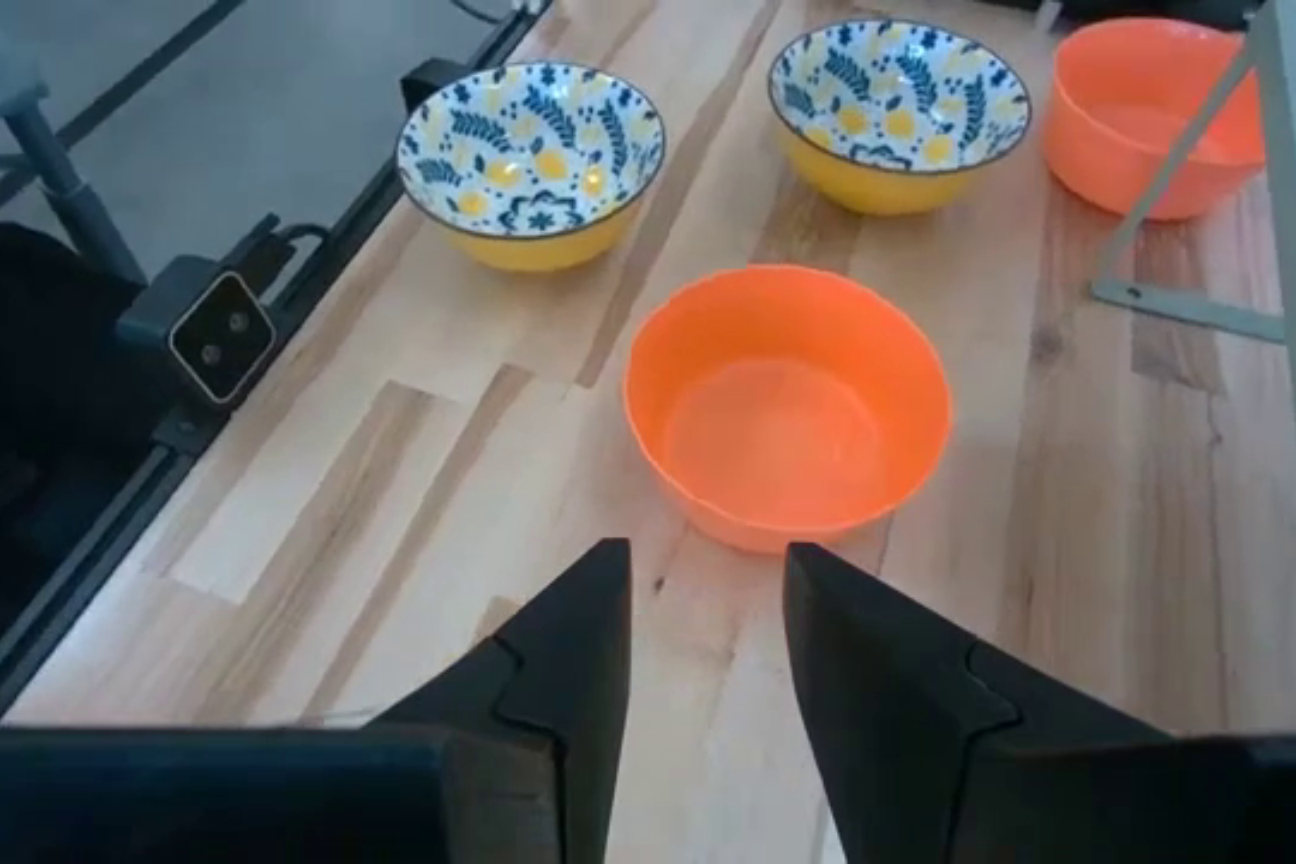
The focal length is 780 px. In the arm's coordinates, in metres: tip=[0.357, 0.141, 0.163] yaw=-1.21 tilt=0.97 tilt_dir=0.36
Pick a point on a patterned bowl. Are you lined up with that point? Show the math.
Patterned bowl: at (901, 104)
Spot straight below the gripper: (669, 799)
Offset right in the picture ≈ 0.132 m
Offset up in the picture ≈ 0.335 m
Picture right, in the arm's axes = (cos(yaw), sin(yaw)) = (cos(-1.21), sin(-1.21)) = (0.353, -0.936)
Picture up, in the arm's axes = (-sin(yaw), cos(yaw)) = (0.936, 0.353)
Move = offset right × picture right + offset up × picture up = 0.132 × (0.353, -0.936) + 0.335 × (0.936, 0.353) = (0.360, -0.005) m
New position = tip + move = (0.357, 0.141) + (0.360, -0.005) = (0.717, 0.136) m
Distance to move = √(0.360² + (-0.005)²) = 0.360 m
Lined up (within 0.02 m)? 0.360 ≥ 0.02, so no
